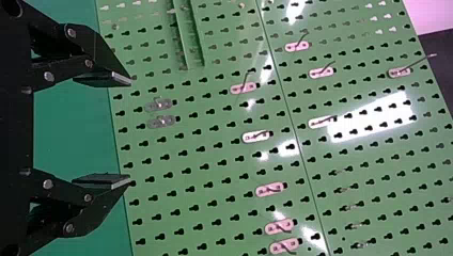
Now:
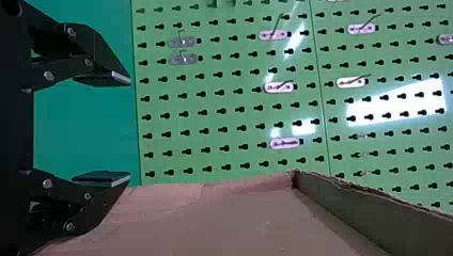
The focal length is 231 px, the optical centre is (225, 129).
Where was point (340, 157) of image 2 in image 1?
[323, 194]
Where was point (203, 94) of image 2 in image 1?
[185, 153]
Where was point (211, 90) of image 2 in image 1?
[191, 148]
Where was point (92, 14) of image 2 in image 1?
[67, 90]
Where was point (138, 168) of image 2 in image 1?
[127, 237]
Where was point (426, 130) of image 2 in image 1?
[396, 156]
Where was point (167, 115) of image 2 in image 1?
[151, 179]
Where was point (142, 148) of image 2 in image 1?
[130, 216]
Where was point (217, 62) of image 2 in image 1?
[194, 120]
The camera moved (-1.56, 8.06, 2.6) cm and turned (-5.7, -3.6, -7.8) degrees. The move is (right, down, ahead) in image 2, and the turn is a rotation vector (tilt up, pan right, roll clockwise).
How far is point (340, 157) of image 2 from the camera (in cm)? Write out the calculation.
Match in image 1: (323, 194)
Lens distortion: small
Without the rotation = (323, 194) rotated by (5.7, 3.6, 7.8) degrees = (329, 185)
Shift in y = 185 - 157 = 28 px
Pixels from centre = 185 - 129 = 56 px
Depth = (focal length * move down - pixels from centre * move ahead) / shift = (231 * 8.06 - 56 * 2.6) / 28 = (1861.86 - 145.6) / 28 = 1716.26 / 28 = 61.3 cm
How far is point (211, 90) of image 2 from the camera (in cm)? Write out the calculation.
Match in image 1: (191, 148)
Lens distortion: small
Without the rotation = (191, 148) rotated by (5.7, 3.6, 7.8) degrees = (205, 121)
Shift in y = 121 - 90 = 31 px
Pixels from centre = 121 - 129 = -8 px
Depth = (focal length * move down - pixels from centre * move ahead) / shift = (231 * 8.06 - (-8) * 2.6) / 31 = (1861.86 - (-20.8)) / 31 = 1882.66 / 31 = 60.7 cm
